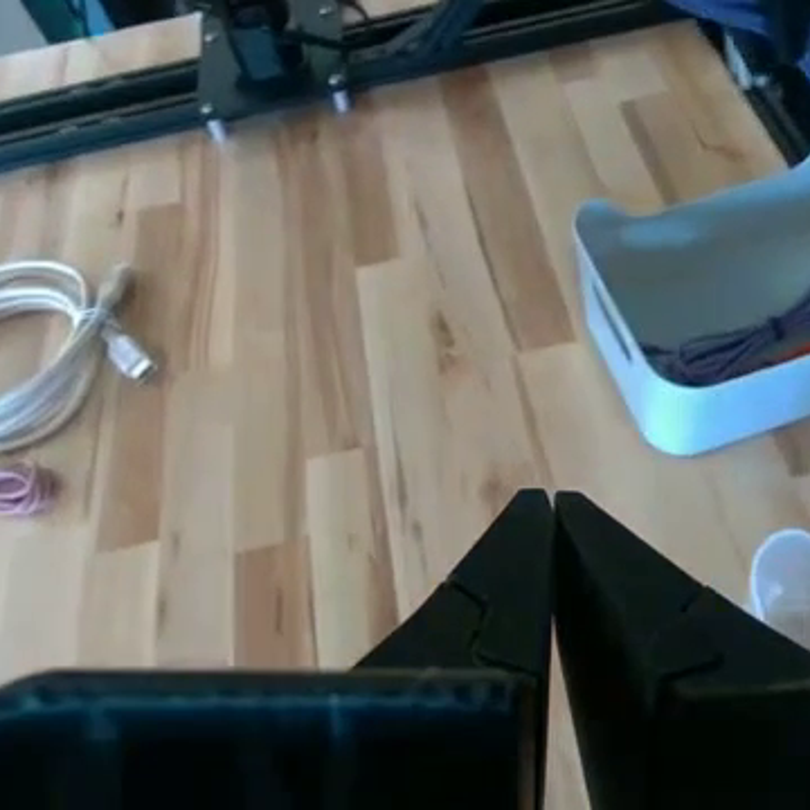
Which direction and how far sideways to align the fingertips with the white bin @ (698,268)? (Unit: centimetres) Right: 12.3 cm.
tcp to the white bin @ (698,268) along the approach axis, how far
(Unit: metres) ~0.369 m.
